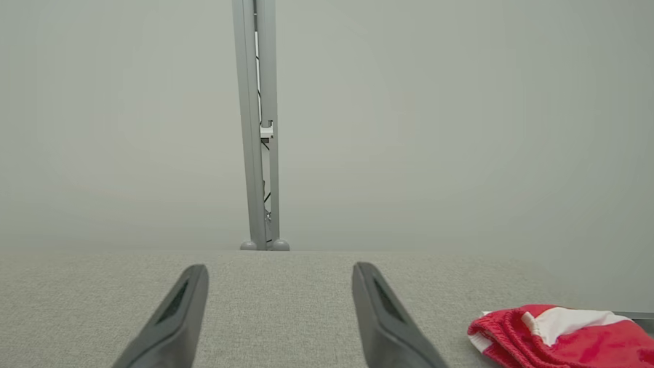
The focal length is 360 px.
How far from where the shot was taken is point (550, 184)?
0.79 m

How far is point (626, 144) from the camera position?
2.523 feet

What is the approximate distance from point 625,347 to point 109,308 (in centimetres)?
46.7

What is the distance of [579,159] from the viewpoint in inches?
30.64

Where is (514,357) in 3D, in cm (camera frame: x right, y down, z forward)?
(14.9, 13.7, 28.6)

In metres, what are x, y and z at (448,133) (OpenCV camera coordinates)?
(0.229, -0.093, 0.753)

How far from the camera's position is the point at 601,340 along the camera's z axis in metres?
0.31

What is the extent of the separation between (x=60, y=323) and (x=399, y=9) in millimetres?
688

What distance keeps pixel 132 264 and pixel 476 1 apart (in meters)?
0.69

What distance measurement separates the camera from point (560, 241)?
838mm

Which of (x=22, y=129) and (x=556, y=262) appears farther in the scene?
(x=556, y=262)

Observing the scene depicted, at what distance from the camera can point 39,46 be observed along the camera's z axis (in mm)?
640

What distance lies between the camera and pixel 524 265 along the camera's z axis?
0.50m

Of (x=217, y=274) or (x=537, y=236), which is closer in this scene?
(x=217, y=274)

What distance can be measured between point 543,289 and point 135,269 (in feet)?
1.63

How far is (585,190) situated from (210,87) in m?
0.78

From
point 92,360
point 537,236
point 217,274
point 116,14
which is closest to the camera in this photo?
point 92,360

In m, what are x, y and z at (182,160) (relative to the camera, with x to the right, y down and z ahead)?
(-0.298, -0.051, 0.726)

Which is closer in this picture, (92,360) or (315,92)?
(92,360)

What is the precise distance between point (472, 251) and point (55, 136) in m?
0.93

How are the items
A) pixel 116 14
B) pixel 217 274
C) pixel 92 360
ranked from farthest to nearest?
pixel 116 14, pixel 217 274, pixel 92 360

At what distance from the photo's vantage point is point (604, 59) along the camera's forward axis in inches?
28.40

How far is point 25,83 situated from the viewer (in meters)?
0.66
